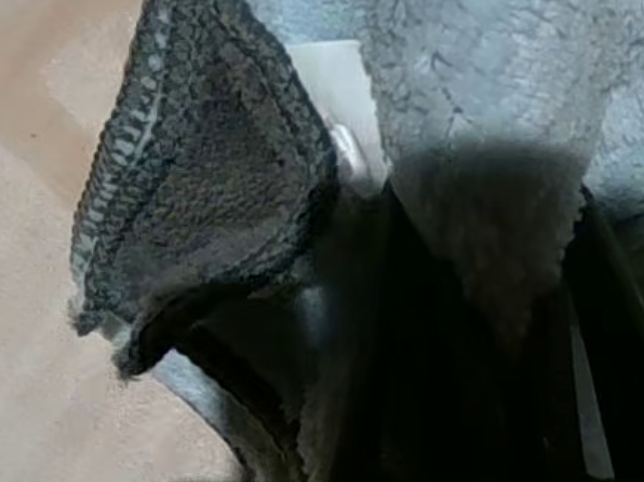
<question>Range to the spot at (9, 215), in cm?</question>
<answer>19.9</answer>
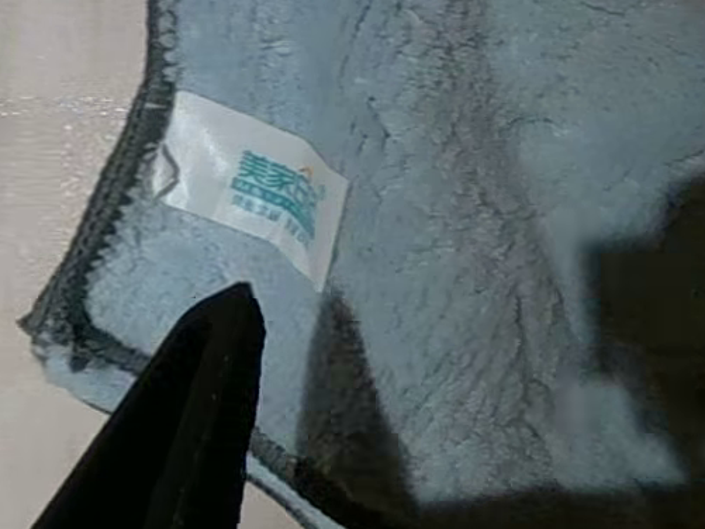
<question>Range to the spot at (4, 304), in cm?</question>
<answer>20.9</answer>
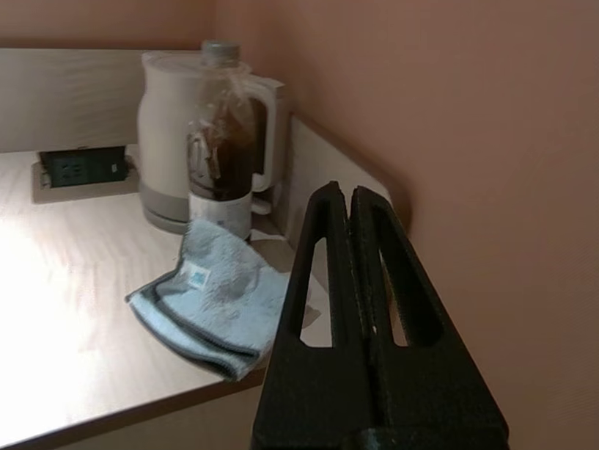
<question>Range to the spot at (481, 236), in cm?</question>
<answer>33.1</answer>
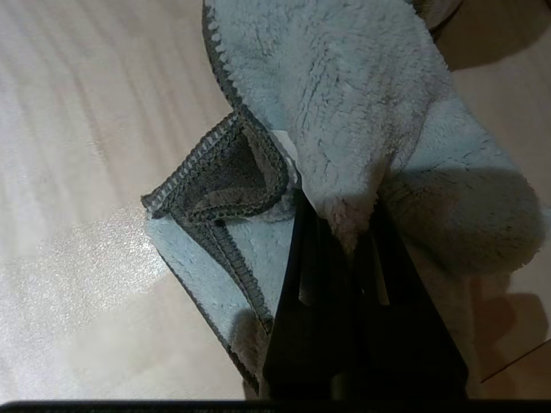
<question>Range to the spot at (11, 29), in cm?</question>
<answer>19.7</answer>
